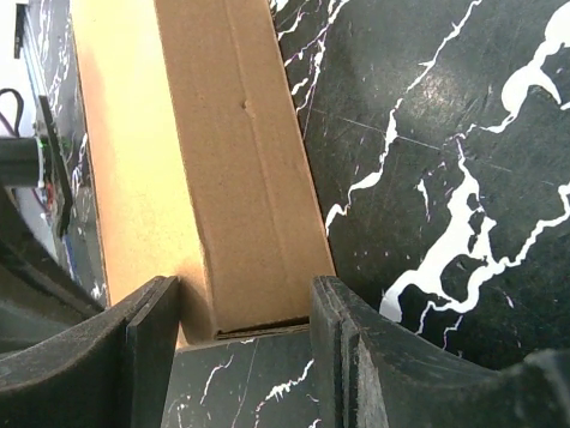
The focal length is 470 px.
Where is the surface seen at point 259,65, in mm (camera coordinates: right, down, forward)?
(-9, -55, 176)

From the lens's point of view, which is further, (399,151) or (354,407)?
(399,151)

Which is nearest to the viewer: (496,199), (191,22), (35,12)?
(496,199)

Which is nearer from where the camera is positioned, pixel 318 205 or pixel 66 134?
pixel 318 205

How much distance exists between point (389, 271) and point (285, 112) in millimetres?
70

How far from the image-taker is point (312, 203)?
0.167 metres

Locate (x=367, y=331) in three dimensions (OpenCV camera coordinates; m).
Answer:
(0.017, 0.024, 0.094)

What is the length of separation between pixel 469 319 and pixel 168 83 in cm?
11.4

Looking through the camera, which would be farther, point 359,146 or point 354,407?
point 359,146

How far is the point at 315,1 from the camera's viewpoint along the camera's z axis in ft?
0.551

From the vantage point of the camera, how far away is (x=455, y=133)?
125 mm

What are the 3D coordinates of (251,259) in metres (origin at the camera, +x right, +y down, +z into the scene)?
(-0.010, 0.014, 0.146)

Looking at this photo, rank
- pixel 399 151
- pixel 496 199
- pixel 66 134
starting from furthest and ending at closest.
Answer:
pixel 66 134 > pixel 399 151 > pixel 496 199

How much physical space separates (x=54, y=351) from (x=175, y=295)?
0.061m

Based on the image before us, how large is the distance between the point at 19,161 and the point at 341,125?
501mm

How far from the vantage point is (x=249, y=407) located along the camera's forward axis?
0.702ft

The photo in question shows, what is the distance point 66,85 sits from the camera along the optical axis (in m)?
0.495

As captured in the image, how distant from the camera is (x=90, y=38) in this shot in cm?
21.9

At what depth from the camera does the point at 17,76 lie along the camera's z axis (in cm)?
79.5

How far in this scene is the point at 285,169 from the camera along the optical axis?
0.165 metres

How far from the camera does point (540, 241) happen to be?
0.354 feet

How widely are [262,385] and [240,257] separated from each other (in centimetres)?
8.7

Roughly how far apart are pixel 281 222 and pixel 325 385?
5.8 cm
